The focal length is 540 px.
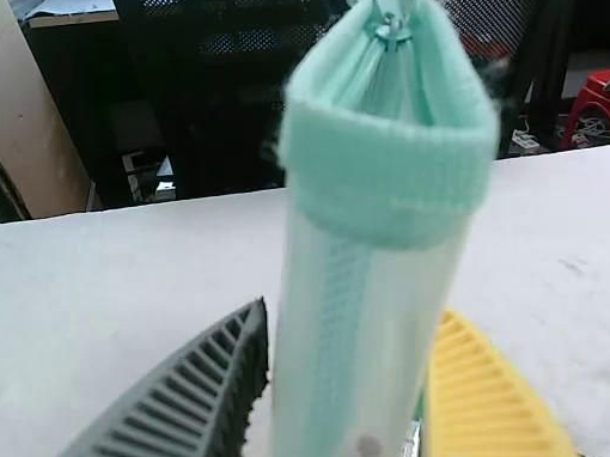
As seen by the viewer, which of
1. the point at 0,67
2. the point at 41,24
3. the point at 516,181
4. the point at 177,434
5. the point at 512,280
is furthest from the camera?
the point at 41,24

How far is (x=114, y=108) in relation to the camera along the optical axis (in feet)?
4.883

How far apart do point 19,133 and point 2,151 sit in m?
0.091

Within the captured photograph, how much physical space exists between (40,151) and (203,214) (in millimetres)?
747

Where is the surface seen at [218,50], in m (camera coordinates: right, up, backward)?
(-0.082, 0.169, -0.510)

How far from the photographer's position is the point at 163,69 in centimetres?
53.2

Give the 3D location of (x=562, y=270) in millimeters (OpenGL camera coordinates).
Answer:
(176, -29, -372)

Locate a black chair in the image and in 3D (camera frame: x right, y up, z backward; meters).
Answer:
[218, 72], at (-0.086, 0.155, -0.531)

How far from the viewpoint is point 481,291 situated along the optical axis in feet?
1.177

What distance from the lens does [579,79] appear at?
2037 mm

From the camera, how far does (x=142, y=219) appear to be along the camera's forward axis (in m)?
0.454

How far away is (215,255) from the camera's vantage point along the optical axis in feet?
1.333

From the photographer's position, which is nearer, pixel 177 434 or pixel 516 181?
pixel 177 434

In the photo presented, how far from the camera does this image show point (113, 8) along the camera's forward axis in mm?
1239

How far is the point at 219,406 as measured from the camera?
9.8cm

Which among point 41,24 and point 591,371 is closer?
point 591,371

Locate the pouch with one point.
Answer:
(372,229)

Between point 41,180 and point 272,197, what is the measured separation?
2.378 ft

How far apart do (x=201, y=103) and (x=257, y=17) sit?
12.2 centimetres
